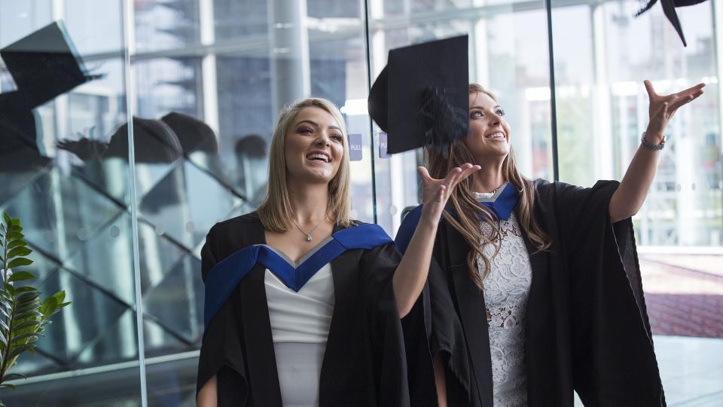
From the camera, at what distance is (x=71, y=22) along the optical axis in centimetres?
383

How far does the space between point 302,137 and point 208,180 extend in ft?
8.64

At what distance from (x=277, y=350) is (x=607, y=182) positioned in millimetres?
1094

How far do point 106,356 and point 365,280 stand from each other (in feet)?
7.69

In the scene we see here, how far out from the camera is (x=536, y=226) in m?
2.42

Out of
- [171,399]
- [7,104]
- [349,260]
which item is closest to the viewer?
[349,260]

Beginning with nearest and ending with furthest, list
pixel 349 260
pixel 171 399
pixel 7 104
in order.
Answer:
pixel 349 260
pixel 7 104
pixel 171 399

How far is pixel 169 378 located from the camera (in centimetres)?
460

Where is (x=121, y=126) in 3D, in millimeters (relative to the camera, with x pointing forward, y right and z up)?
(3961, -1164, 375)

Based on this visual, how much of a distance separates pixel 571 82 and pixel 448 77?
275cm

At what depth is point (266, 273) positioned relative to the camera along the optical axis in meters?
2.18

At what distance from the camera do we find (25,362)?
3.80 metres

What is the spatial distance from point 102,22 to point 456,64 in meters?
2.30

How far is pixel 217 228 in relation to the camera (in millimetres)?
2303

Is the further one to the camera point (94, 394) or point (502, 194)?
point (94, 394)

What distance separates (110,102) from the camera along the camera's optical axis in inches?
155

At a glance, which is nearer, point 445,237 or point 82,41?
point 445,237

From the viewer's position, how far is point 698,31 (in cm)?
512

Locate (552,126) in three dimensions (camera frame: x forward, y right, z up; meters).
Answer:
(4.16, 0.97, 0.39)

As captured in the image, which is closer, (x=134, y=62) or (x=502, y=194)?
(x=502, y=194)

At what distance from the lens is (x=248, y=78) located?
15.8ft

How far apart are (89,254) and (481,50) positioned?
7.80 feet

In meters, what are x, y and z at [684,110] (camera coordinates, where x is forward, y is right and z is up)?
(5.45, 2.16, 0.62)
